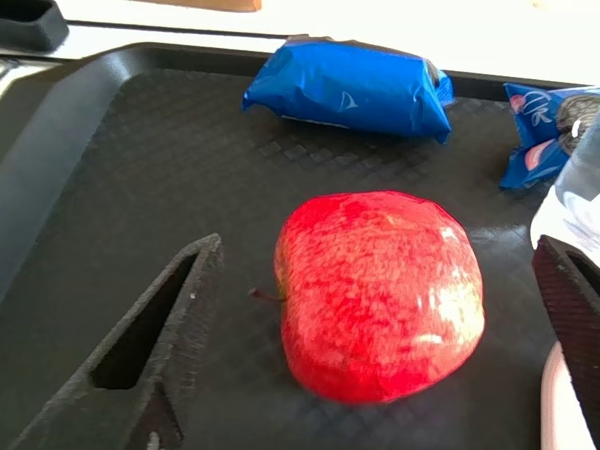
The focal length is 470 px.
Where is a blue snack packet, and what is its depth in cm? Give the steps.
Position in the image: (347, 91)
Opposite edges: (345, 128), (359, 46)
Apparent span = √((359 − 345)² + (128 − 46)²) = 83 px
Actual span ≈ 4.9 cm
Depth = focal length × actual span ÷ apparent span = 470 × 4.9 ÷ 83 = 27.7 cm
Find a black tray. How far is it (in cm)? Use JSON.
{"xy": [93, 181], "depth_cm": 27.6}
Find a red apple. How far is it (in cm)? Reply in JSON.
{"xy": [379, 293], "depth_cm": 15.5}
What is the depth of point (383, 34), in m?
0.371
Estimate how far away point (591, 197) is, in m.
0.203
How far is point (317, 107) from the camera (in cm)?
27.3
